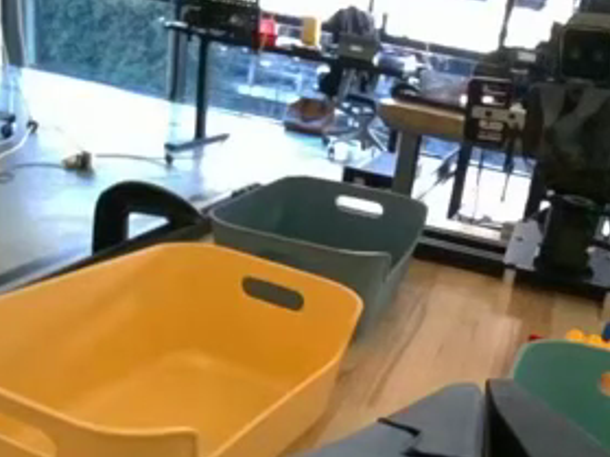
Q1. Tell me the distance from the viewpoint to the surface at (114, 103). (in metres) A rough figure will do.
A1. 4.59 m

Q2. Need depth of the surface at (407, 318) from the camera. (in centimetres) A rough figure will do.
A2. 60 cm

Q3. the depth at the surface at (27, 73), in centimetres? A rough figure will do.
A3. 483 cm

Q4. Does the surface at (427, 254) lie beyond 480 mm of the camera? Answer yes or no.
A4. yes

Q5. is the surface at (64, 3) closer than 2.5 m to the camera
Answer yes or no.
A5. no

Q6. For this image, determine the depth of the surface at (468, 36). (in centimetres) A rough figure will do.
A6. 387 cm

